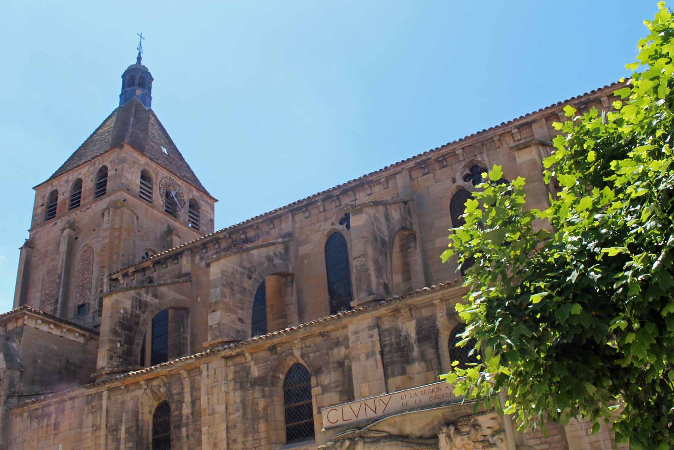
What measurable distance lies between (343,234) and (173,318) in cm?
727

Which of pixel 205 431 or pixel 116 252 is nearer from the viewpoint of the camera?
pixel 205 431

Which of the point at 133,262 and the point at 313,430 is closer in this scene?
the point at 313,430

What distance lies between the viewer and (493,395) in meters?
6.50

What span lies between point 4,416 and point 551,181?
17369mm

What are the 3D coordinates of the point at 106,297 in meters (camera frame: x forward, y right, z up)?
(20.48, -7.41, -2.33)

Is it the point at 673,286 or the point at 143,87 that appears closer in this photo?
the point at 673,286

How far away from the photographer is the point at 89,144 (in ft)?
105

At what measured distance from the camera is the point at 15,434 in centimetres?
1917

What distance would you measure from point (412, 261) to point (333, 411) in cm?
845

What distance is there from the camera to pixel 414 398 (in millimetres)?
9166

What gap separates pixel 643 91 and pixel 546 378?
2.77 meters

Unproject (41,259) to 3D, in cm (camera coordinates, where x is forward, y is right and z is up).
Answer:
(2949, -1367, -160)

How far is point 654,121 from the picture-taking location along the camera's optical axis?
5838 mm

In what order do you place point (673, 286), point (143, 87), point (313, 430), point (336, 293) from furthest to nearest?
point (143, 87), point (336, 293), point (313, 430), point (673, 286)

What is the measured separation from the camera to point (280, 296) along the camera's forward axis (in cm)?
1982

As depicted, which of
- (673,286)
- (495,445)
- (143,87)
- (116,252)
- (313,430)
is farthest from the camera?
(143,87)

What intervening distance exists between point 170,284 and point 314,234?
532 centimetres

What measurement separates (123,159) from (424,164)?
16.3 m

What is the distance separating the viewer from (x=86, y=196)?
2946cm

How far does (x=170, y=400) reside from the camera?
657 inches

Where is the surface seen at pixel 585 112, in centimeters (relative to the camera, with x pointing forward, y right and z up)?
(1582, 606, 275)

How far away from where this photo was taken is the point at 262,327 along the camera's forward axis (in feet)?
65.0
